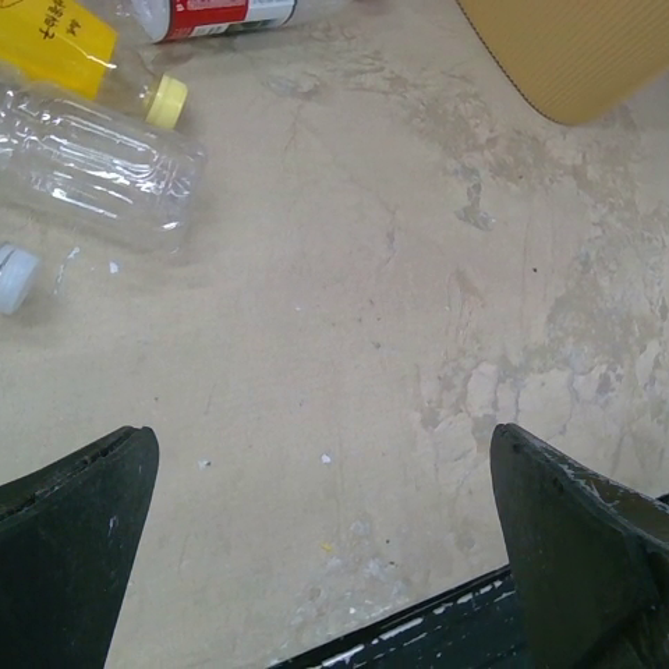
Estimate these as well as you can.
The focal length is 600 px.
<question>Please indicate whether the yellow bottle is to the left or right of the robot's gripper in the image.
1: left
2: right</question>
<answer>1: left</answer>
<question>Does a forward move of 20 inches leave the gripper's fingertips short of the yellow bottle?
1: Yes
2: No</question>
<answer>2: No</answer>
